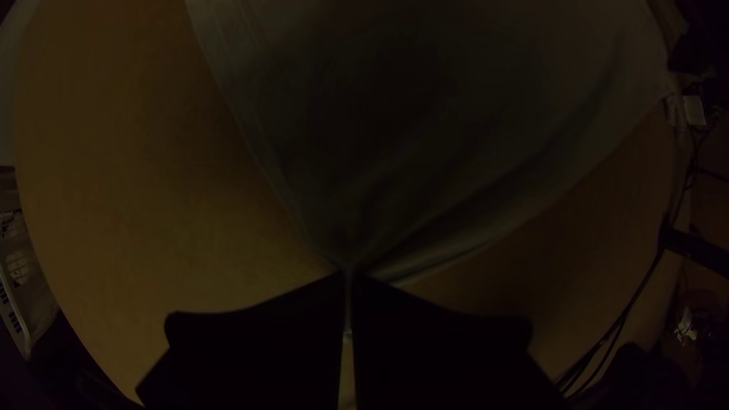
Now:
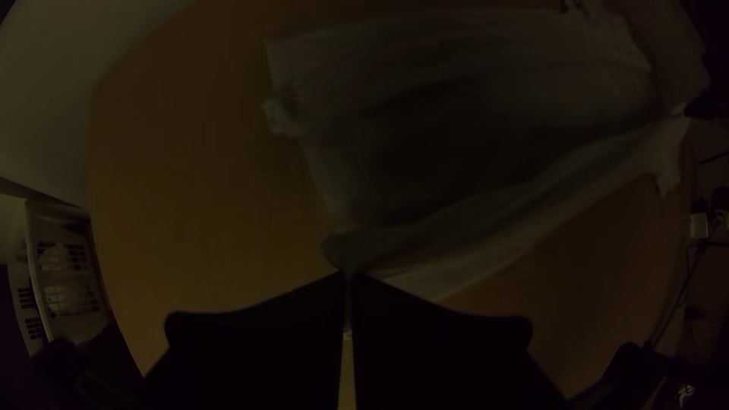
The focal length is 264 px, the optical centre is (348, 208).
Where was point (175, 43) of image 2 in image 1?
out of view
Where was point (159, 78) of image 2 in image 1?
out of view
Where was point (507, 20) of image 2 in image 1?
out of view
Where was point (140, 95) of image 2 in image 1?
out of view
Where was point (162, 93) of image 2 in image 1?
out of view
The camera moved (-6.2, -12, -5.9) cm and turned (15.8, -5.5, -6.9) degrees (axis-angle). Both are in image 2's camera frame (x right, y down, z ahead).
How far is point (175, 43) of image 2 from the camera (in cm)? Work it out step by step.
Match in image 1: out of view, so can't triangulate
Estimated depth ≈ 22.6 cm
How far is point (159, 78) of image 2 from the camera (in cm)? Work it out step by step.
Match in image 1: out of view, so can't triangulate
Estimated depth ≈ 21.9 cm
